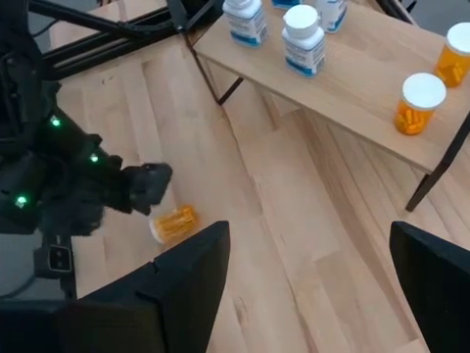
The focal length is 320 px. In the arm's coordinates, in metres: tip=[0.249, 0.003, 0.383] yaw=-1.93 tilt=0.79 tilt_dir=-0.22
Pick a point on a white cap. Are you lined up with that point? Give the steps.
White cap: pixel (424, 89)
Spot straight below the gripper: (328, 299)
Offset right in the picture ≈ 0.115 m
Offset up in the picture ≈ 0.198 m
Picture right, in the arm's axes = (cos(yaw), sin(yaw)) = (cos(-1.93), sin(-1.93)) = (-0.352, -0.936)
Picture up, in the arm's axes = (-sin(yaw), cos(yaw)) = (0.936, -0.352)
Move = offset right · picture right + offset up · picture up = 0.115 · (-0.352, -0.936) + 0.198 · (0.936, -0.352) = (0.145, -0.177) m
Target = tip + move = (0.249, 0.003) + (0.145, -0.177) = (0.394, -0.174) m
Length of the move = √(0.145² + (-0.177)²) = 0.229 m
Lined up (within 0.02 m)? 0.229 ≥ 0.02, so no
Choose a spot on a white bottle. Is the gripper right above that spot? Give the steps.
White bottle: pixel (302, 33)
Spot straight below the gripper: (328, 299)
Offset right in the picture ≈ -0.013 m
Offset up in the picture ≈ 0.283 m
Picture right, in the arm's axes = (cos(yaw), sin(yaw)) = (cos(-1.93), sin(-1.93)) = (-0.352, -0.936)
Picture up, in the arm's axes = (-sin(yaw), cos(yaw)) = (0.936, -0.352)
Move = offset right · picture right + offset up · picture up = -0.013 · (-0.352, -0.936) + 0.283 · (0.936, -0.352) = (0.269, -0.087) m
Target = tip + move = (0.249, 0.003) + (0.269, -0.087) = (0.518, -0.084) m
Length of the move = √(0.269² + (-0.087)²) = 0.283 m
Lined up (within 0.02 m)? 0.283 ≥ 0.02, so no
